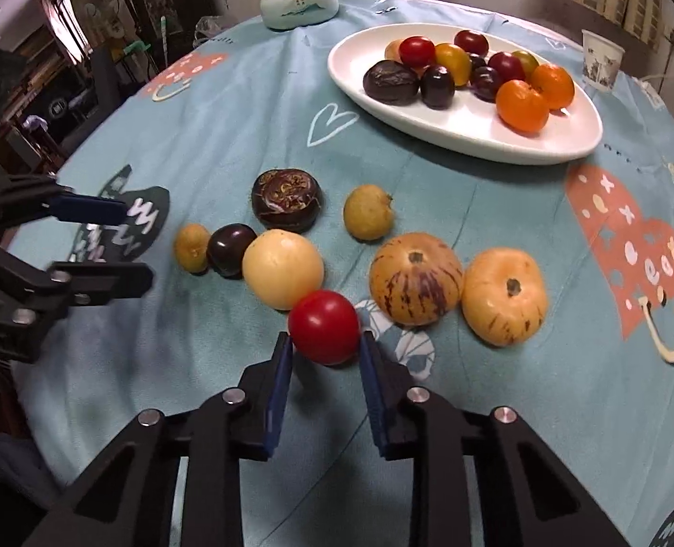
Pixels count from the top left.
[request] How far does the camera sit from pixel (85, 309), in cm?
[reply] Around 15.6 centimeters
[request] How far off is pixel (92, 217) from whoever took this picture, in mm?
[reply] Around 136 millimeters
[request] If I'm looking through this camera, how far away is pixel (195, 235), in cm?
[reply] Around 15.1 centimeters
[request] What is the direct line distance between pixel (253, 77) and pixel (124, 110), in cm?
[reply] Around 23.2 centimeters
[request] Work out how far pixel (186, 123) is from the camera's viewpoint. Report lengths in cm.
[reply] Around 24.1 centimeters
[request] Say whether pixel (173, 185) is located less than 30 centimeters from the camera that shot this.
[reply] Yes
